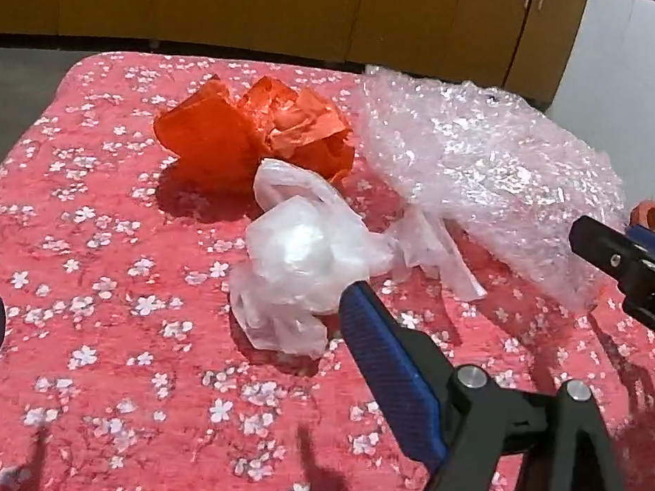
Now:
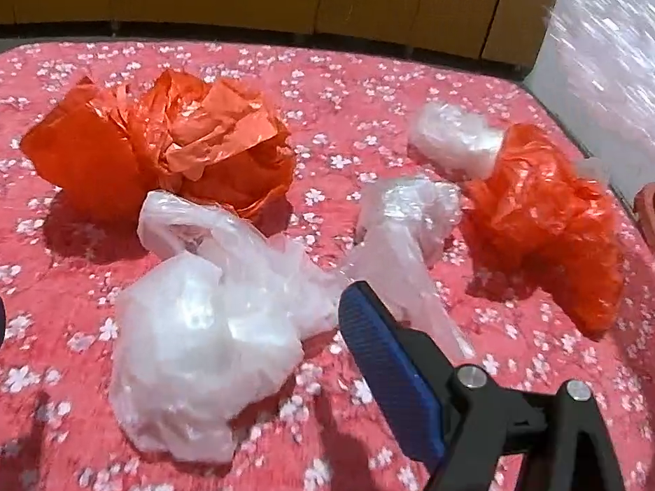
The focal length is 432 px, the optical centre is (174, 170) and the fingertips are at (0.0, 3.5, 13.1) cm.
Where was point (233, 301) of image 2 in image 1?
[328, 232]
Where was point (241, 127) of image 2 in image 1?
[320, 122]
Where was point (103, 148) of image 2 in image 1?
[225, 128]
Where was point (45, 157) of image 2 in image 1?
[177, 133]
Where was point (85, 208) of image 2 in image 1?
[191, 181]
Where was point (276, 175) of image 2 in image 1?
[341, 161]
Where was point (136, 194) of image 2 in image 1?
[241, 167]
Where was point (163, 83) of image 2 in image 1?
[262, 86]
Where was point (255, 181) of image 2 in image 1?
[327, 164]
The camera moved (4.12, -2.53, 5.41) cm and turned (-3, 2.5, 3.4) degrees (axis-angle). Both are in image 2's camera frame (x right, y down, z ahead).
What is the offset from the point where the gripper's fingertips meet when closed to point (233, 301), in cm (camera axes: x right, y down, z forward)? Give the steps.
In image 1: (328, 232)
Lens distortion: small
Without the rotation = (328, 232) rotated by (3, -2.5, -3.4) degrees = (309, 200)
Parallax in y = 200 − 301 = -101 px
Pixels from centre = 200 − 170 = 30 px
Depth = (focal length × move down − pixels from centre × move ahead) / parallax = (432 × (-2.53) − 30 × 5.41) / (-101) = (-1092.96 − 162.3) / (-101) = -1255.26 / (-101) = 12.4 cm
Right of the camera ≈ 1.8 cm
Down from the camera ≈ 3.9 cm
From the fingertips = (right, down, depth) − fingertips = (1.8, 3.9, 12.4) − (0.0, 3.5, 13.1) = (1.8, 0.4, -0.7) cm
Is that point where the fingertips would close? yes
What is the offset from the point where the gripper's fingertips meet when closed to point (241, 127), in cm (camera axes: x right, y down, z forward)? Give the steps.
In image 1: (320, 122)
Lens distortion: too large to triangulate
Depth by eye ≈ 17.4 cm
Right of the camera = (x − centre x) × depth / focal length = (241 − 174) × 17.4 / 432 = 2.7 cm
Down from the camera = (y − centre y) × depth / focal length = (127 − 170) × 17.4 / 432 = -1.7 cm
From the fingertips = (right, down, depth) − fingertips = (2.7, -1.7, 17.4) − (0.0, 3.5, 13.1) = (2.7, -5.2, 4.3) cm
Is that point where the fingertips would close? no
